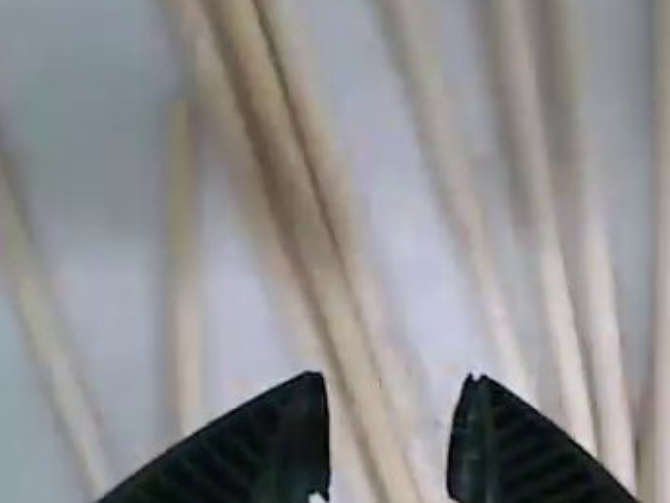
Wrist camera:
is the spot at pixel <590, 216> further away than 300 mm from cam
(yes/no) No
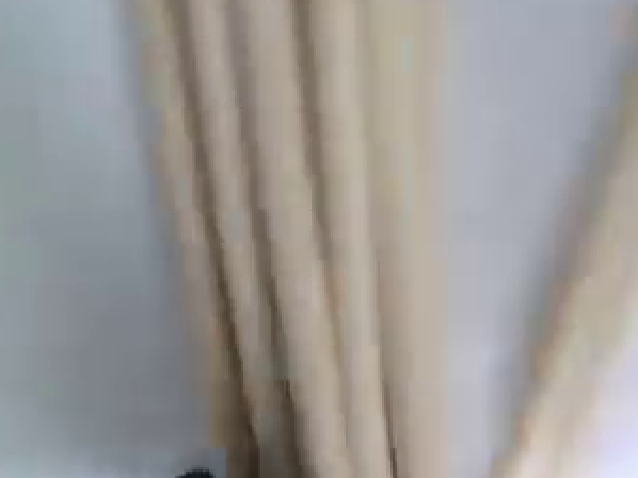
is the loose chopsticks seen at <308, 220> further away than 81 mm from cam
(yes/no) Yes
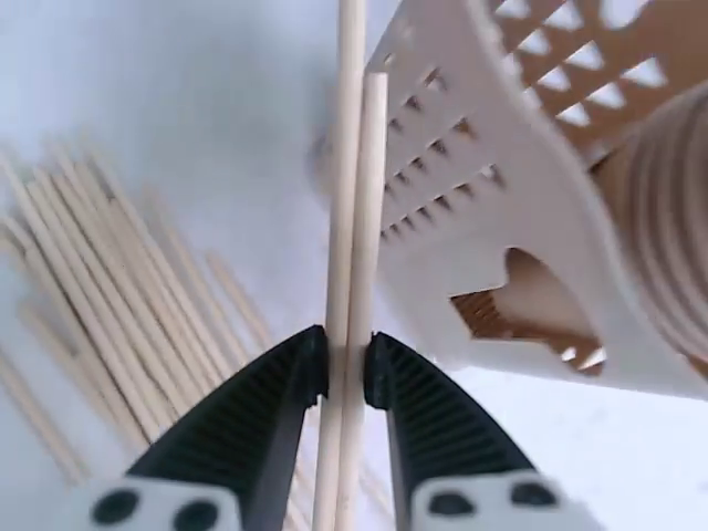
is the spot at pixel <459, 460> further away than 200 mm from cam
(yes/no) No
